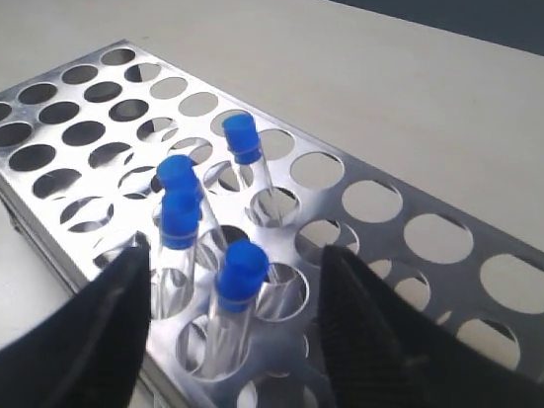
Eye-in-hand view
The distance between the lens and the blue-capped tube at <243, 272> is one hundred twenty-one millimetres.
